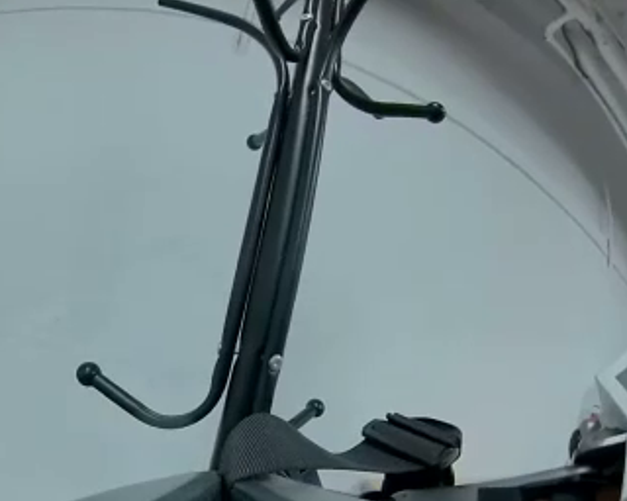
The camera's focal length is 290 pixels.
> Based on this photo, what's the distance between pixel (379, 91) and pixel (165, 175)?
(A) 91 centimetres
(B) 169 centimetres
(A)
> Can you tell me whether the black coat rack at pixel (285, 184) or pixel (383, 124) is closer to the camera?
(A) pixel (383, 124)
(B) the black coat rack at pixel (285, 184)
(B)
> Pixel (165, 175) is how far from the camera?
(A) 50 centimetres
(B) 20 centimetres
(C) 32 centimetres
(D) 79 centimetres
(D)
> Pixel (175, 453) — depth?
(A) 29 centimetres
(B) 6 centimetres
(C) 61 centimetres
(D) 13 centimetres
(C)
